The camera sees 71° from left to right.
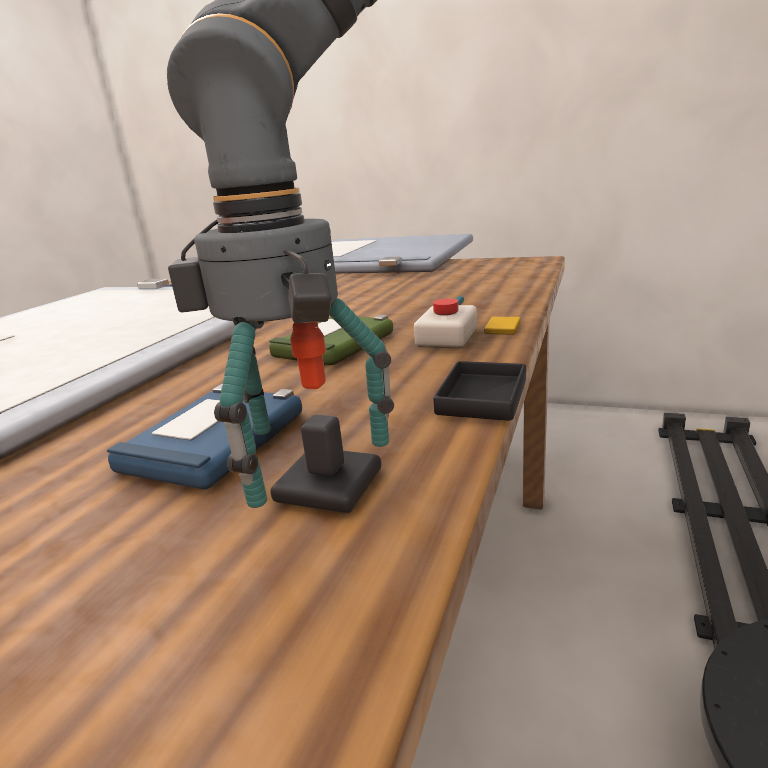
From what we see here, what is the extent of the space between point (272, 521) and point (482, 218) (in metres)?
1.890

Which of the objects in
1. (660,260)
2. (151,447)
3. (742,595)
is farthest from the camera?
(660,260)

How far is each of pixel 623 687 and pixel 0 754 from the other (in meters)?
1.125

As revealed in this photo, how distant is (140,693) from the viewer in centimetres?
31.2

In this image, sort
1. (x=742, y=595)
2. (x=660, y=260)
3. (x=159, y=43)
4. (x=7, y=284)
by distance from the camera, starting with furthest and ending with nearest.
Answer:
1. (x=159, y=43)
2. (x=7, y=284)
3. (x=660, y=260)
4. (x=742, y=595)

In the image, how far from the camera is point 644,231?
1935 mm

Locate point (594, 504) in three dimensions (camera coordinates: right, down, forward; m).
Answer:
(0.640, 0.366, 1.633)

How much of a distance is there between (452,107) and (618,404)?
1.336 m

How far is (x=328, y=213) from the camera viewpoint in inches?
91.78

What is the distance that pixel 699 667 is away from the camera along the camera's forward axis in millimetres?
1104

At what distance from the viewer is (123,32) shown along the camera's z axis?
2341mm

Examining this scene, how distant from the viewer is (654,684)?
42.46 inches

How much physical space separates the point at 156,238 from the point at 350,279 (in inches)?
68.38

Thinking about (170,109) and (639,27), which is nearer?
(639,27)

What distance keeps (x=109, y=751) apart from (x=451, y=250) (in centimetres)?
143.1

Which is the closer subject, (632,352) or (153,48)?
(632,352)

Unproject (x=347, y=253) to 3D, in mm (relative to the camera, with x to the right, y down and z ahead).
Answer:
(-110, -392, 1616)

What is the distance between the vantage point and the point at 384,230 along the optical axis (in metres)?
2.273

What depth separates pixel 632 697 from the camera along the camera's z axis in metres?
1.057

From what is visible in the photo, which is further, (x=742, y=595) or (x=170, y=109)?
(x=170, y=109)

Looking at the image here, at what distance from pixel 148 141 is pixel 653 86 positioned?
6.963 feet

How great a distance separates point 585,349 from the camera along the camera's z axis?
2170 mm

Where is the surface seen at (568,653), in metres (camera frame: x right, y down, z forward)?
(0.399, 0.583, 1.162)
